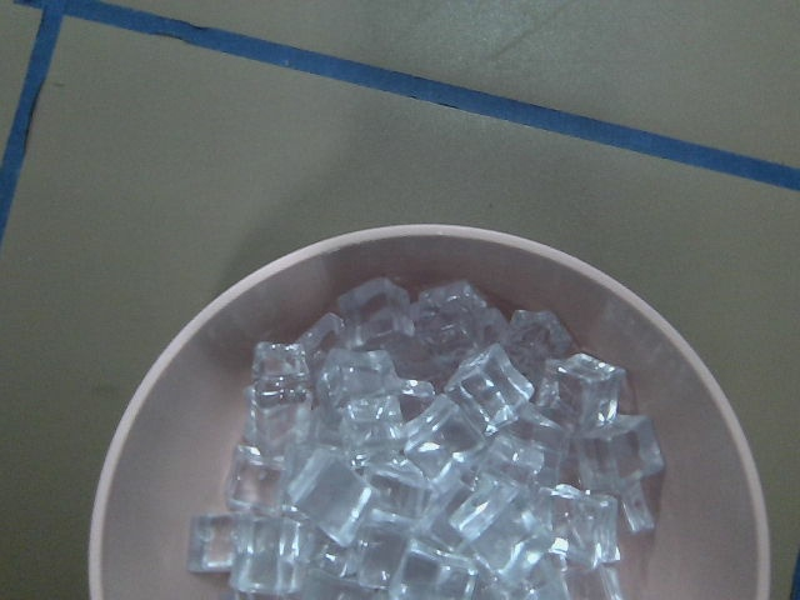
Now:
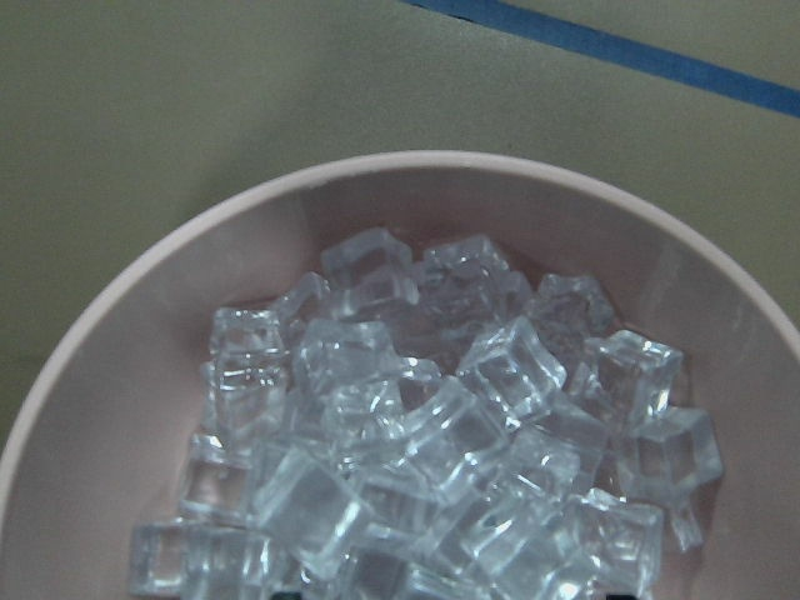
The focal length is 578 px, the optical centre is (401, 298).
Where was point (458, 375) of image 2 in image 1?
[446, 391]
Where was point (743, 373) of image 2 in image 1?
[665, 383]
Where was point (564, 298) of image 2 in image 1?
[529, 328]
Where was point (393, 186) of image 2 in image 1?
[389, 248]
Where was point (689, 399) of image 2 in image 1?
[634, 408]
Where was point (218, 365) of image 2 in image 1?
[258, 387]
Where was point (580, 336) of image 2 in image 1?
[542, 359]
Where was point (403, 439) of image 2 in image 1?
[402, 439]
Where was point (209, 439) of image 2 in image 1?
[250, 449]
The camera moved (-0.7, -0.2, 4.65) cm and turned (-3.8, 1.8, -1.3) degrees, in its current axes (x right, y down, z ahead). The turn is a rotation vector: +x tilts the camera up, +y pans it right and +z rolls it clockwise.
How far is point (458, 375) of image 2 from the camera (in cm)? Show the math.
Same point in image 1: (446, 391)
Lens distortion: small
With the camera's turn undone = (446, 391) rotated by (3.8, -1.8, 1.3) degrees = (426, 353)
Shift in x = 426 - 458 = -32 px
Pixels from centre = 426 - 401 = 25 px
Depth = (focal length * move right - pixels from centre * move ahead) / shift = (578 * (-0.7) - 25 * 4.65) / (-32) = (-404.6 - 116.25) / (-32) = -520.85 / (-32) = 16.3 cm
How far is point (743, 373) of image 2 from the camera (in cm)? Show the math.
Same point in image 1: (665, 383)
Lens distortion: small
With the camera's turn undone = (665, 383) rotated by (3.8, -1.8, 1.3) degrees = (640, 349)
Shift in x = 640 - 743 = -103 px
Pixels from centre = 640 - 401 = 239 px
Depth = (focal length * move right - pixels from centre * move ahead) / shift = (578 * (-0.7) - 239 * 4.65) / (-103) = (-404.6 - 1111.35) / (-103) = -1515.95 / (-103) = 14.7 cm
